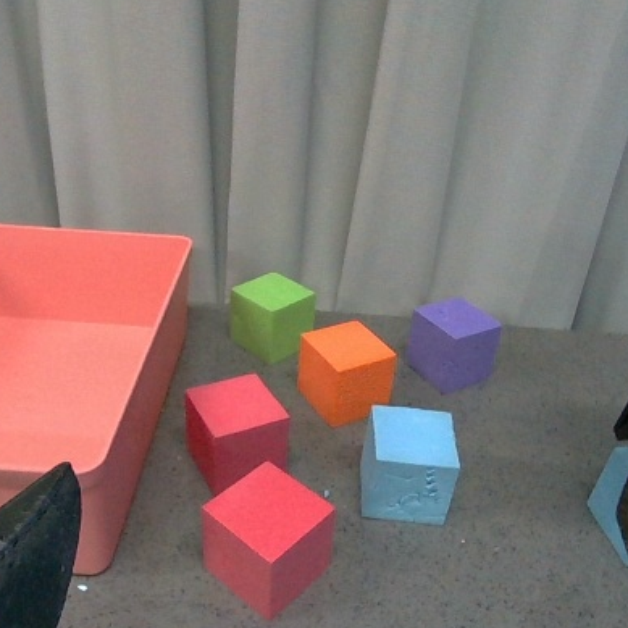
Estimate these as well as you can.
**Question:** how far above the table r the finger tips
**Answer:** about 274 millimetres

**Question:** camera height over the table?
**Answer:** about 346 millimetres

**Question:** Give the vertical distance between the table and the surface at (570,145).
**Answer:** about 204 millimetres

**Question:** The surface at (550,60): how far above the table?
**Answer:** about 273 millimetres

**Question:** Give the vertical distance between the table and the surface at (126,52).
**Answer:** about 254 millimetres

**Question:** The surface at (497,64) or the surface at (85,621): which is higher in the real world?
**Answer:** the surface at (497,64)

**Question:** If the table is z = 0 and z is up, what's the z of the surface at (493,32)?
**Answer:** about 291 millimetres

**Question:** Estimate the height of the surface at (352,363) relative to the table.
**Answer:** about 62 millimetres

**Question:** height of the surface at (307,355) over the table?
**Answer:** about 49 millimetres

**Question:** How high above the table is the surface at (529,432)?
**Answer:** about 0 millimetres

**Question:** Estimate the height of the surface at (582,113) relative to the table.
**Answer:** about 233 millimetres

